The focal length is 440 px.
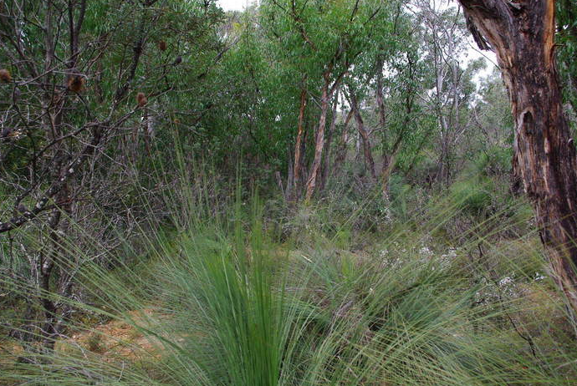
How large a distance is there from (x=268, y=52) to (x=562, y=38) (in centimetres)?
707

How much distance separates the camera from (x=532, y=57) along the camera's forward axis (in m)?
2.22

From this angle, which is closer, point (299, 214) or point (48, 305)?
point (48, 305)

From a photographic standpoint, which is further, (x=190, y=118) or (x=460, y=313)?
(x=190, y=118)

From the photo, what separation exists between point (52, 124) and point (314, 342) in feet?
5.24

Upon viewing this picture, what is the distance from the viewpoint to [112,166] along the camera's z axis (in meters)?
2.70

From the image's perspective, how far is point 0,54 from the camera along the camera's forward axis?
387cm

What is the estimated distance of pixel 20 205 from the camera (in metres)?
2.30

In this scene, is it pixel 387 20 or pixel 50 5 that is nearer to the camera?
pixel 50 5

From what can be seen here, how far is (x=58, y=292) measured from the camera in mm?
2560

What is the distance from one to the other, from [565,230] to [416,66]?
9.45m

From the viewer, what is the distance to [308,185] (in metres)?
9.28

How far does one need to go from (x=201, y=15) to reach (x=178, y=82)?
833 millimetres

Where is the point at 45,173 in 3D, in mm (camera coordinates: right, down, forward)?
(-1381, -113, 2561)

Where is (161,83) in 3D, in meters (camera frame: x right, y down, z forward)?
(-1.50, -1.30, 5.27)

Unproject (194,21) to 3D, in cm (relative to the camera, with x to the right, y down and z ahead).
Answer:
(-80, -146, 377)

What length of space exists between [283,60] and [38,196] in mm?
7633

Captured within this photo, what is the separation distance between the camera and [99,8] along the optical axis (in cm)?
384

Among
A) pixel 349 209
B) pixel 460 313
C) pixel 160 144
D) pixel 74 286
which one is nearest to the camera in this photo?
pixel 460 313

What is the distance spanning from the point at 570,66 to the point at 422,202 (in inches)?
88.9

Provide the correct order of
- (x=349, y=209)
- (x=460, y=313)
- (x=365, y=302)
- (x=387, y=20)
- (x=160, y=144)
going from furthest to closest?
(x=387, y=20)
(x=160, y=144)
(x=349, y=209)
(x=365, y=302)
(x=460, y=313)

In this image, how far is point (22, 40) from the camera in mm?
3032

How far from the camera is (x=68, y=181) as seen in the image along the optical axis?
2.57m
